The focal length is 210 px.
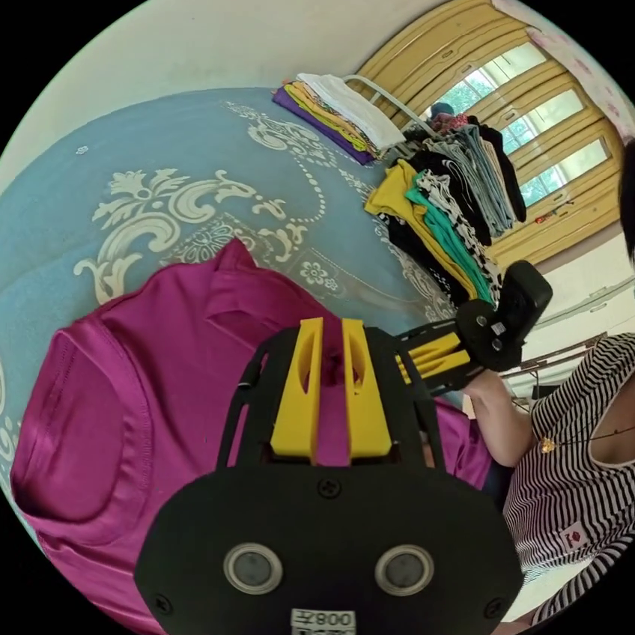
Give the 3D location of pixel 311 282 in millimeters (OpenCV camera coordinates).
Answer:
(-9, -48, 286)

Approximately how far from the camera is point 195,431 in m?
0.155

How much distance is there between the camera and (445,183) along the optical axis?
37.9 centimetres

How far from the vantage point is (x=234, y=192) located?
275 mm

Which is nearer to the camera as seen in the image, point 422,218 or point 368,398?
point 368,398

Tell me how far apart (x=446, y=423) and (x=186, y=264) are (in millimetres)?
463

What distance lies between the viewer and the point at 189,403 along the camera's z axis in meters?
0.162

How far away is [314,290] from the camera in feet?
0.935

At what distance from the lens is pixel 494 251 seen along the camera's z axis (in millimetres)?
1322

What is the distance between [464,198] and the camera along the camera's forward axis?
579 millimetres

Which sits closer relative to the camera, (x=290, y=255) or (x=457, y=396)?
(x=290, y=255)

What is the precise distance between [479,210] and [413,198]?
452 mm

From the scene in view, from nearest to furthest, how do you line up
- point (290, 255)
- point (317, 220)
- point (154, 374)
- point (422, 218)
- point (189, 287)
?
1. point (154, 374)
2. point (189, 287)
3. point (290, 255)
4. point (317, 220)
5. point (422, 218)

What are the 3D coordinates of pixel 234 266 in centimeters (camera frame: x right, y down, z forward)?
(-9.0, -5.5, 21.3)

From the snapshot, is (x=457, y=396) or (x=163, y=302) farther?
(x=457, y=396)

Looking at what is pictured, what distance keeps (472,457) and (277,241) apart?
56.1 centimetres

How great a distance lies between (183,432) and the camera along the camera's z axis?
0.149 meters

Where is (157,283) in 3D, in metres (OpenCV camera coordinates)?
(-0.153, -0.034, 0.166)

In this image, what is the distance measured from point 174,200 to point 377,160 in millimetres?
748

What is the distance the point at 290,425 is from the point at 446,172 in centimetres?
84.2

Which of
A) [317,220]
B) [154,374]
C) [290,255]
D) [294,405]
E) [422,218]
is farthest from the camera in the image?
[422,218]

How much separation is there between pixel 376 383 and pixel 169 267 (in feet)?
0.692

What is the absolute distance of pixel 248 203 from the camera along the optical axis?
282 millimetres
